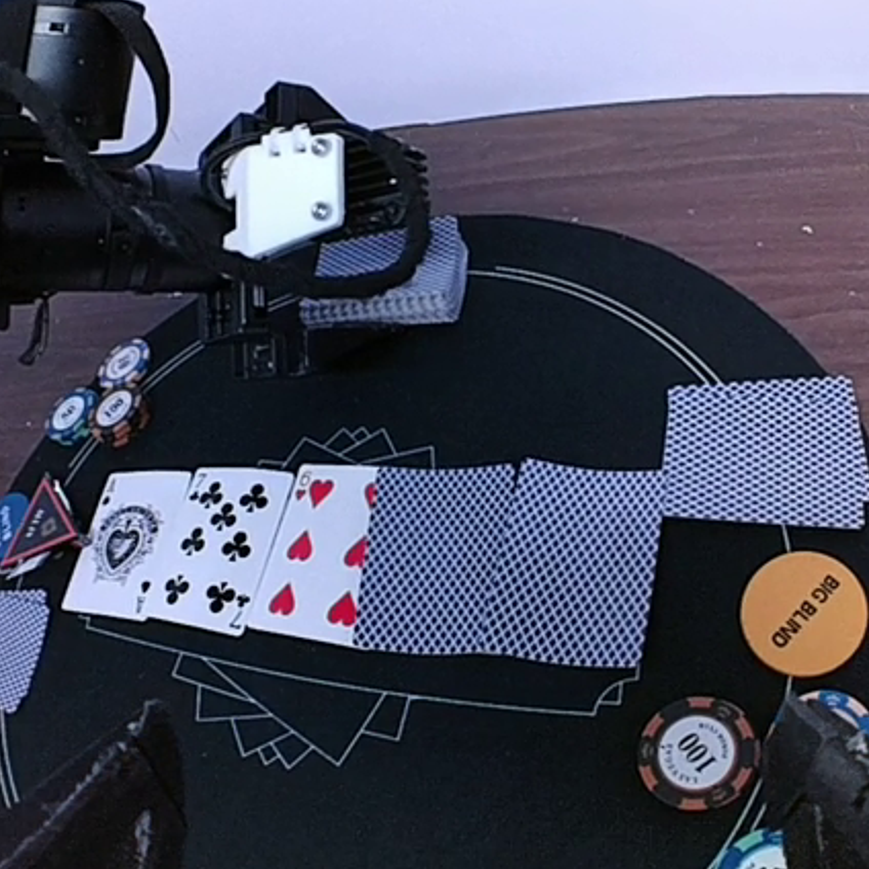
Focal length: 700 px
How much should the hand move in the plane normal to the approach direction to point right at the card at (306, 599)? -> Shift 71 mm left and 109 mm down.
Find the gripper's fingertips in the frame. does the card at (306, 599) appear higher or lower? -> The card at (306, 599) is higher in the frame.
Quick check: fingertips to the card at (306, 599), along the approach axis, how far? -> Estimated 158 mm.
